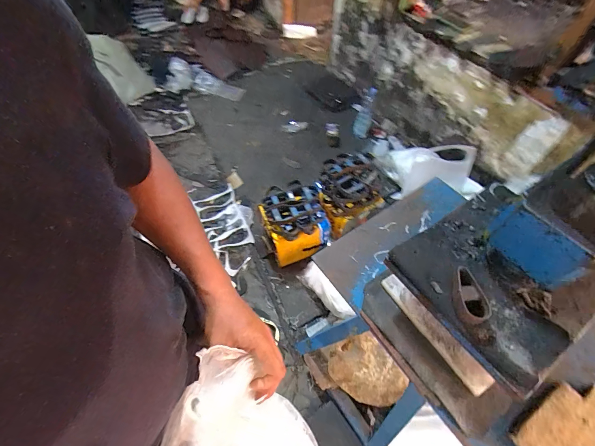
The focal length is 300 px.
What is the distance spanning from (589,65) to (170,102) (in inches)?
84.74

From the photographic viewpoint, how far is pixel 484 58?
130.1 centimetres

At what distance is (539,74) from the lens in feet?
3.75

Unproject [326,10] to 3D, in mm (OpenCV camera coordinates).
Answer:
(205, -1483, 2063)

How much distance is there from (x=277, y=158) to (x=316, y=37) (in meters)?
1.21

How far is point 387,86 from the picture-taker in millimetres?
1791

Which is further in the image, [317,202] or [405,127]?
[405,127]

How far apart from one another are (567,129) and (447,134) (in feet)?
1.70

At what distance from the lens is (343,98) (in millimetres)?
2272

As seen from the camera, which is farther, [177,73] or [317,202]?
[177,73]

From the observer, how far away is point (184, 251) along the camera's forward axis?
1.265 feet

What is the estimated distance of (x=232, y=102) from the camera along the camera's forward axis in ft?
6.67

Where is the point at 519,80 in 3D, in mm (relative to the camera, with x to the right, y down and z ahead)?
(900, -578, 1200)

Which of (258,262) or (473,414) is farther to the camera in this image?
(258,262)

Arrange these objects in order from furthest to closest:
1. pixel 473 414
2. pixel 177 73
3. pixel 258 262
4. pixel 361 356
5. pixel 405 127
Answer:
1. pixel 177 73
2. pixel 405 127
3. pixel 258 262
4. pixel 361 356
5. pixel 473 414

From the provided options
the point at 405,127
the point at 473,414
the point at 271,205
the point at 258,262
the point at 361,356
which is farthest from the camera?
the point at 405,127

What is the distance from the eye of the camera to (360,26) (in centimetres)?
176.4

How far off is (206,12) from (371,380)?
2708 mm

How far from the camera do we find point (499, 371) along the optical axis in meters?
0.40

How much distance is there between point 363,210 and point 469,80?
77.1cm

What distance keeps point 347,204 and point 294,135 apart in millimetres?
791

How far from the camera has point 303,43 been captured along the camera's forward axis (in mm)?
2441

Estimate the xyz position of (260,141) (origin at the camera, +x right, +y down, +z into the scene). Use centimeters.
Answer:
(-24.2, -52.6, 191.3)
